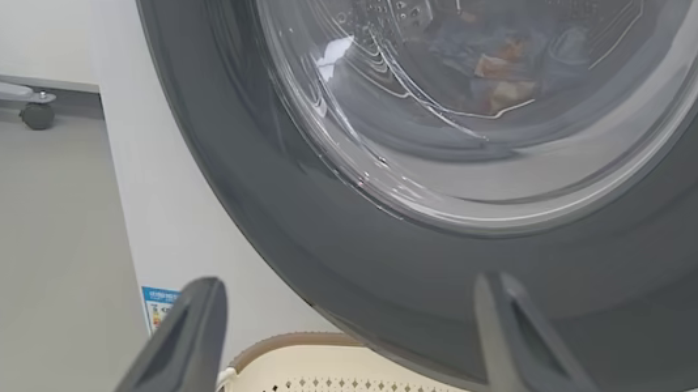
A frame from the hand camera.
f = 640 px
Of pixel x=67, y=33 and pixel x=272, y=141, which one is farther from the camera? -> Pixel x=67, y=33
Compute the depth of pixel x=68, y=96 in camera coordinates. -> About 127.7 centimetres
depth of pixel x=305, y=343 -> About 55.9 centimetres
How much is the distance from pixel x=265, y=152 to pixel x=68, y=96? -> About 95.1 centimetres
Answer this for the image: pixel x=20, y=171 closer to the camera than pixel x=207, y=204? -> No
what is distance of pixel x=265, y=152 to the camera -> About 48.4 centimetres
